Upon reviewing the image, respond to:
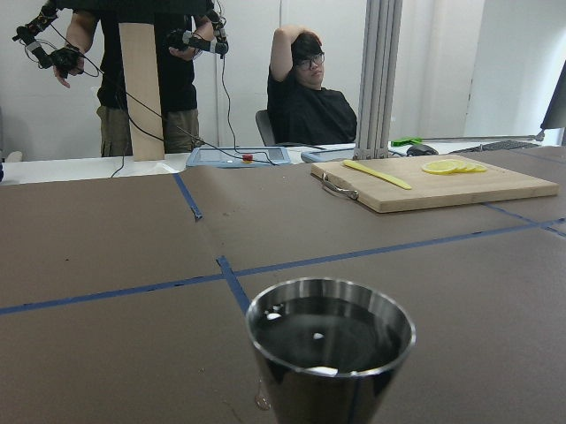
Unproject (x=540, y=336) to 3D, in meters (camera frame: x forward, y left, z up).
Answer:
(0.305, -0.192, -0.092)

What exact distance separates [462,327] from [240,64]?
8.268 ft

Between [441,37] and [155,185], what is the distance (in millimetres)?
2515

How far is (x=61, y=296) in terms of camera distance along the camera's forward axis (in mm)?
346

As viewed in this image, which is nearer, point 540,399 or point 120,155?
point 540,399

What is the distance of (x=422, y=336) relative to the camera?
0.997 ft

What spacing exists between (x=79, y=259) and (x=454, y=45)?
8.804ft

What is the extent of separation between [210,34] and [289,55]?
54.5 cm

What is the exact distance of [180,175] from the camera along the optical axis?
718 mm

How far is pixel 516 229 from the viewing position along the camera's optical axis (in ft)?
1.679

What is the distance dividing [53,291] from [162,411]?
0.597 ft

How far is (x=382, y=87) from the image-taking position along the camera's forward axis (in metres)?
0.797

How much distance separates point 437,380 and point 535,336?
4.05 inches

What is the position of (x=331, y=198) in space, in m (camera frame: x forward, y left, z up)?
(0.616, -0.072, 0.024)

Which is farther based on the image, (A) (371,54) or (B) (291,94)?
(B) (291,94)

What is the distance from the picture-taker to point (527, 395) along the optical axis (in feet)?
0.820

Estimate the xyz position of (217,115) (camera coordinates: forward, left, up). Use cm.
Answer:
(262.1, 42.3, 63.3)

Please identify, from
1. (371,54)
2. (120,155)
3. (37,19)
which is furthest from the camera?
(120,155)

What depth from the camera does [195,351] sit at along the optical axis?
28.4 cm

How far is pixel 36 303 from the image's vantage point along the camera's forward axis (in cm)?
33.6

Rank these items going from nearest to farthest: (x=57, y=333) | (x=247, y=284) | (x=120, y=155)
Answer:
(x=57, y=333) < (x=247, y=284) < (x=120, y=155)

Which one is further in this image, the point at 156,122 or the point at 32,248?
the point at 156,122

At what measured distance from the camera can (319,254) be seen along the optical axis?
0.434m
